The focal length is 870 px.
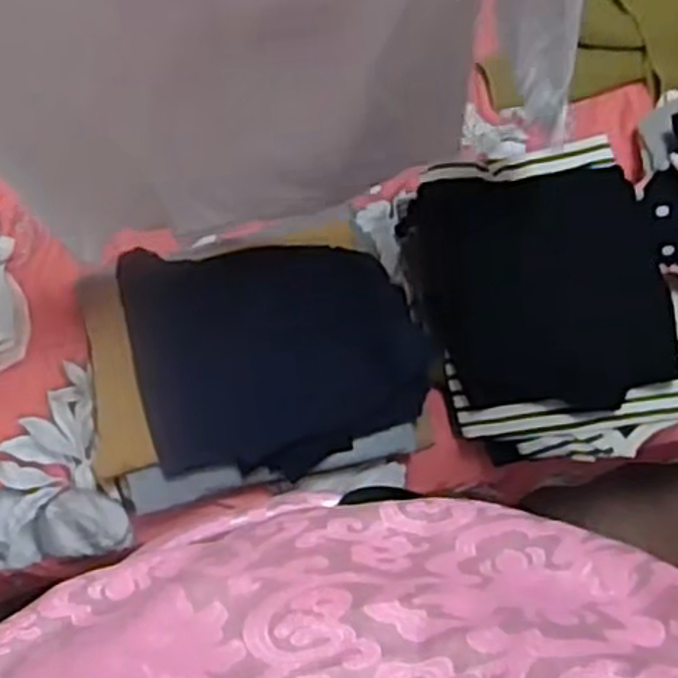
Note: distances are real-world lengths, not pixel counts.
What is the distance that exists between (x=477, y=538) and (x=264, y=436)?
0.572 meters

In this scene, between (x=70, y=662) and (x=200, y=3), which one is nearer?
(x=70, y=662)

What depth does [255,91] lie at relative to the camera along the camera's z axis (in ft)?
2.160

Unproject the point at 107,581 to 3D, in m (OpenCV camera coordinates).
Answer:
(-0.106, 0.110, 0.383)

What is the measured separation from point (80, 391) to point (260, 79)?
50.3 cm

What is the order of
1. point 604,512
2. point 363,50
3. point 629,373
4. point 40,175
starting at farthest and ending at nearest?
point 604,512 → point 629,373 → point 40,175 → point 363,50

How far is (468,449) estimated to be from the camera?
100.9cm

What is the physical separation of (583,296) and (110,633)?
71.7 cm

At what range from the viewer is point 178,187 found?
757 mm

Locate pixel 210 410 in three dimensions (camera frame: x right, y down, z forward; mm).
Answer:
(-142, 79, 939)

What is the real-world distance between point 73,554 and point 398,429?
1.334ft

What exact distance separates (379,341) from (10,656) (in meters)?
0.671

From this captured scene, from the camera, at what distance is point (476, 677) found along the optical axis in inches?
11.68

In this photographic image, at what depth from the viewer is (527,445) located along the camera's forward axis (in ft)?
3.063

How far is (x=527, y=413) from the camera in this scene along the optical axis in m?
0.931

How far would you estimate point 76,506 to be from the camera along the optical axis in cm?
97.1

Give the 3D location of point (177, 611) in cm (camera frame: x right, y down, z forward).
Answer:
(-6.5, 10.9, 33.9)

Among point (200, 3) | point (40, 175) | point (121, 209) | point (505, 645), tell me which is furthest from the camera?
point (121, 209)

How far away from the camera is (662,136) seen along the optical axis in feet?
3.316

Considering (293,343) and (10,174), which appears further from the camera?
(293,343)

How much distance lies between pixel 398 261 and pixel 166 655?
2.600 feet

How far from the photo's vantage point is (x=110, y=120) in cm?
65.4

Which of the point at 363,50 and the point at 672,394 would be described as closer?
the point at 363,50
